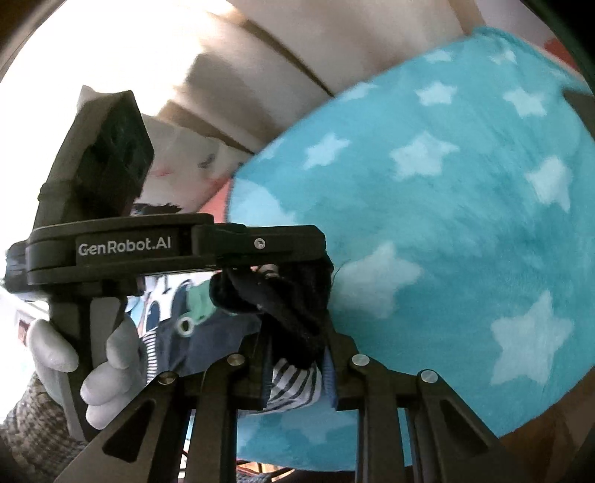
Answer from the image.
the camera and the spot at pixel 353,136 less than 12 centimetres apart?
Nope
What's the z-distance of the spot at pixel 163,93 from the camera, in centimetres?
Somewhere near 23.1 centimetres.
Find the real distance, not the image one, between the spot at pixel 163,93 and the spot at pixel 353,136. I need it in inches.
11.0 inches
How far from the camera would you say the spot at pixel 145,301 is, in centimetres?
The camera is 47.3 centimetres from the spot at pixel 145,301.
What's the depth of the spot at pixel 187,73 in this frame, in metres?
Maybe 0.222 metres.
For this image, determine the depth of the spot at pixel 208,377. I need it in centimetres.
I'd say 6.6 centimetres.
